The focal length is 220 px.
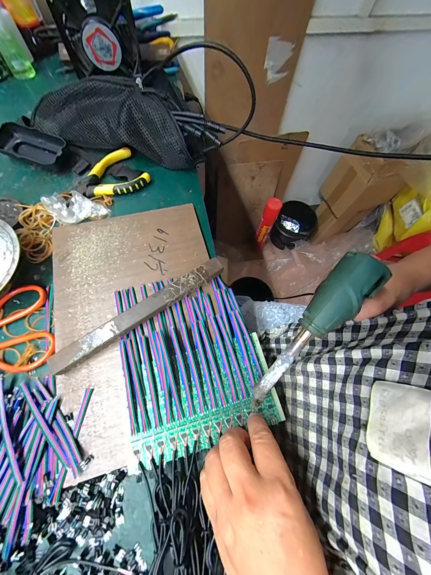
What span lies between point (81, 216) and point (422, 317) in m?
0.41

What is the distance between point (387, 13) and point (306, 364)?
766 mm

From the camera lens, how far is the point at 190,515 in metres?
0.20

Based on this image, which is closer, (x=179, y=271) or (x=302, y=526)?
(x=302, y=526)

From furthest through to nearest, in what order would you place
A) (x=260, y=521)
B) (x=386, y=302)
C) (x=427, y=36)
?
(x=427, y=36), (x=386, y=302), (x=260, y=521)

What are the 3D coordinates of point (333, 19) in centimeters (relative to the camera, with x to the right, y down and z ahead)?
(26.3, -59.9, 48.8)

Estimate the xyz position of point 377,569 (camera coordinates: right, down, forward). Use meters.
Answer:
(0.107, 0.187, 0.144)

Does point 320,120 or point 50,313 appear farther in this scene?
point 320,120

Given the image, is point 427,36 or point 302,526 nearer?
point 302,526

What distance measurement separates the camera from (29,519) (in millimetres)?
194

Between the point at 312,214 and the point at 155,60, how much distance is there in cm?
88.9

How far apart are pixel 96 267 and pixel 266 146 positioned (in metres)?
0.74

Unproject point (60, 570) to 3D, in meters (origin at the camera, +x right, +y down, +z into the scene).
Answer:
(-0.135, 0.248, 0.191)

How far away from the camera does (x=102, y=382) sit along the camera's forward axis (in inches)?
9.45

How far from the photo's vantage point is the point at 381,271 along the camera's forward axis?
19.4 cm

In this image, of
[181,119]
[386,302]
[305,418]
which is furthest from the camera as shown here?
[181,119]

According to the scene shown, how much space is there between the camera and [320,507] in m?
0.20

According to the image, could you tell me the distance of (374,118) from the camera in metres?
0.83

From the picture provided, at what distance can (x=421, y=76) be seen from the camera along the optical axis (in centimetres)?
69.3

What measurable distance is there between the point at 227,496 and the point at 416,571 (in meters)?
0.12

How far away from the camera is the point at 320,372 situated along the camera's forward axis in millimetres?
248

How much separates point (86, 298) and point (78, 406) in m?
0.12

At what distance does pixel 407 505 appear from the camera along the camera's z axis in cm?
14.1
